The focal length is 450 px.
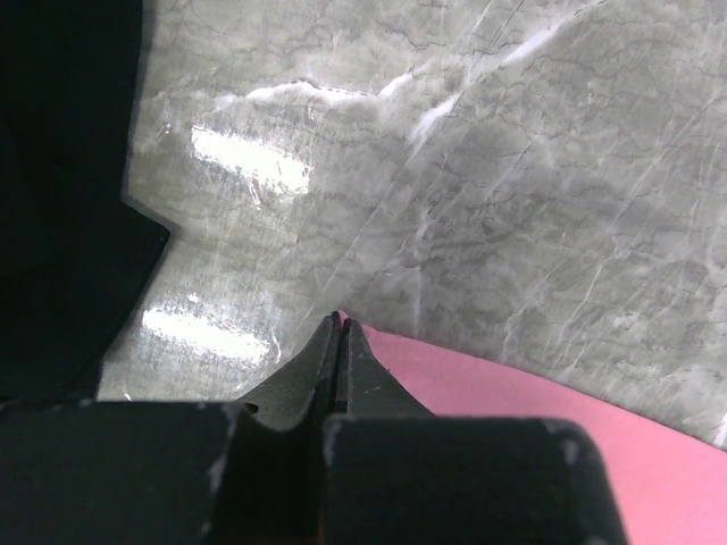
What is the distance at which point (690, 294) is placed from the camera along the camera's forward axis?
0.156m

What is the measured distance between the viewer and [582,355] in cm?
15.9

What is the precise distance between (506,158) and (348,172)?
5.2cm

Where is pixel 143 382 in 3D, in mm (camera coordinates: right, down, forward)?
(-77, 38, 156)

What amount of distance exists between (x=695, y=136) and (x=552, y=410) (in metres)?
0.106

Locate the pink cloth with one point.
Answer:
[511, 409]

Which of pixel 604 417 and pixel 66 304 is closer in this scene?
pixel 66 304

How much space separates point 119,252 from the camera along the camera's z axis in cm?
13.8

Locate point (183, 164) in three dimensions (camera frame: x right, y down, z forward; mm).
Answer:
(-58, -36, 143)

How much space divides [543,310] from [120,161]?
0.149 meters

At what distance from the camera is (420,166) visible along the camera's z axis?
14.6 cm

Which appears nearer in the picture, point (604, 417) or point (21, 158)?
point (21, 158)

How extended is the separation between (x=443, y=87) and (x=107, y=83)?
0.103 metres

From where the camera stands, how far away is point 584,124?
0.145 metres

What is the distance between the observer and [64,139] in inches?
5.12

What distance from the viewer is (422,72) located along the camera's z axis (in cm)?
14.0

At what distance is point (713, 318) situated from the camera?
0.519 feet
